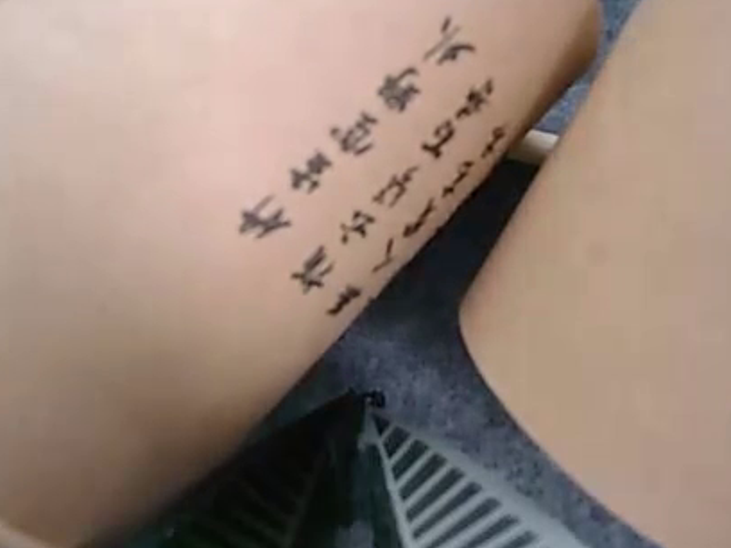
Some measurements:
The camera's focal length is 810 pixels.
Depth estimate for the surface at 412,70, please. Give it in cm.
Depth: 8.9 cm.
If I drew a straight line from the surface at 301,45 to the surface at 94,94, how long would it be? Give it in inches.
roughly 0.8 in
